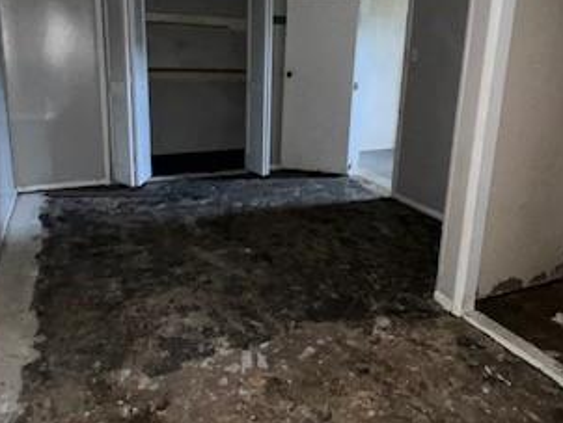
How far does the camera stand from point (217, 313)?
2561 millimetres

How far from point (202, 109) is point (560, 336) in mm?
4520

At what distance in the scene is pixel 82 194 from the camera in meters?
4.23

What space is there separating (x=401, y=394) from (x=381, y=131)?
4.82 m

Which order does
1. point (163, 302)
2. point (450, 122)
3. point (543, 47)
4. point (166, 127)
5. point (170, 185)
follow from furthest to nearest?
point (166, 127), point (170, 185), point (450, 122), point (163, 302), point (543, 47)

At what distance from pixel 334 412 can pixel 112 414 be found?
2.79 ft

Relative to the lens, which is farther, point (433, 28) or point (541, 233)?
point (433, 28)

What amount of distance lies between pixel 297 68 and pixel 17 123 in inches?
105

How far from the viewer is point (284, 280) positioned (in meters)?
2.90

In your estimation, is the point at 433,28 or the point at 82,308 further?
the point at 433,28

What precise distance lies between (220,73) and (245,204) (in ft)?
6.81

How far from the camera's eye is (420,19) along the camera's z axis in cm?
392

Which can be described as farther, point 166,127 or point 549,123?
point 166,127

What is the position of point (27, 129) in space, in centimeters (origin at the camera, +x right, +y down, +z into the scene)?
(-219, -75, 408)

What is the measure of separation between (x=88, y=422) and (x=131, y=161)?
9.33ft

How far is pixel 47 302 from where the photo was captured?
263 centimetres

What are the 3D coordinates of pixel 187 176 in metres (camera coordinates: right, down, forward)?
(-0.97, -0.42, 4.92)

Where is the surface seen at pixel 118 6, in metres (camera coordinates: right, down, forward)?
(-1.39, -1.79, 3.88)

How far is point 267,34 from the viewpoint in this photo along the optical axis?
14.6 feet

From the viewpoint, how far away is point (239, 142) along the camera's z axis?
20.0 feet

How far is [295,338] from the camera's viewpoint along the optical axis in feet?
7.75

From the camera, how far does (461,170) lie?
7.96ft

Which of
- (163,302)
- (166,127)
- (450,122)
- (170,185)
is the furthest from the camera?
(166,127)
